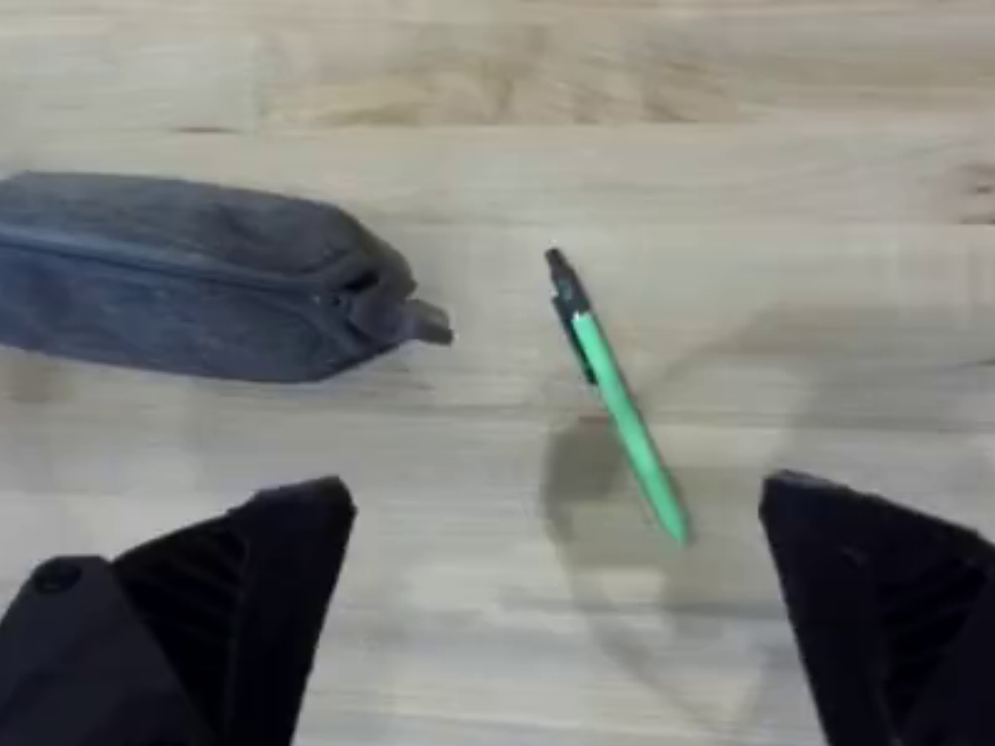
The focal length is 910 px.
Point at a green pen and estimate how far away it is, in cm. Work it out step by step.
Position in the image: (574, 310)
Edge pixels: (549, 253), (679, 542)
Span in pixels = sqrt((679 - 549)^2 + (542 - 253)^2) = 317 px
Real span ≈ 14.5 cm
Distance = focal length * real span / span in pixels = 910 * 14.5 / 317 = 41.6 cm
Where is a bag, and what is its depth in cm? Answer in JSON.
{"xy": [143, 273], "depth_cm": 36.3}
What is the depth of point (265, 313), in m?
0.377
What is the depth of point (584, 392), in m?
0.423
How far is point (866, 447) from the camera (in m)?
0.406
